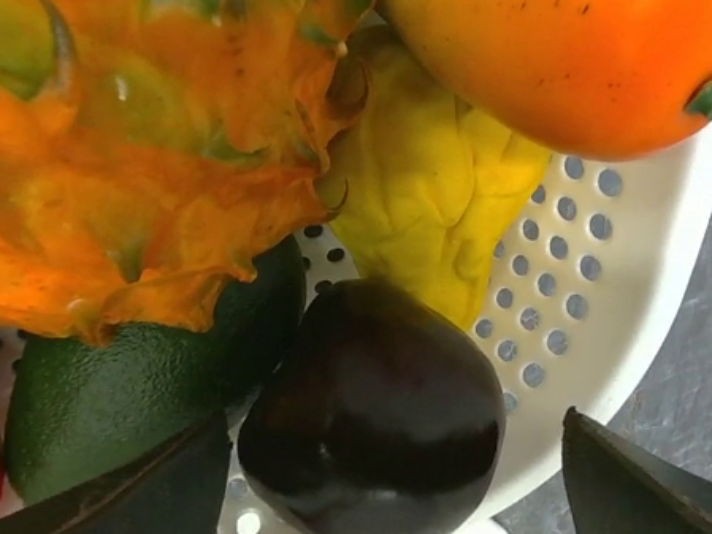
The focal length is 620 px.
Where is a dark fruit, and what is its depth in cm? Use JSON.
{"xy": [365, 414], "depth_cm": 12.9}
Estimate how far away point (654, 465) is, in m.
0.11
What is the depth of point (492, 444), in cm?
14.4
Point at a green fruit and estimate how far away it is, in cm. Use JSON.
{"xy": [102, 406], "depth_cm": 14.4}
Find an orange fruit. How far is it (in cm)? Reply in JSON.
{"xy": [579, 43], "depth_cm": 8.5}
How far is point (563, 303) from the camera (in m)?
0.17
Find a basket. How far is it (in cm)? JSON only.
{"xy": [620, 273], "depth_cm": 15.5}
